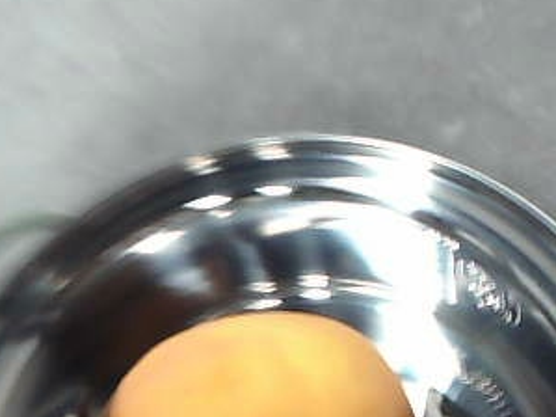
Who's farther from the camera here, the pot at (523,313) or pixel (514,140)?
Looks like pixel (514,140).

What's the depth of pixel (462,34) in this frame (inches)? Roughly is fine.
20 inches.

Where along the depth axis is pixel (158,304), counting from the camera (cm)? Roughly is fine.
I'd estimate 34 centimeters.

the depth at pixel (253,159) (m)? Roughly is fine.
0.30 meters.

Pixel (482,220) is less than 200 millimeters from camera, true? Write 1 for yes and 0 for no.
0

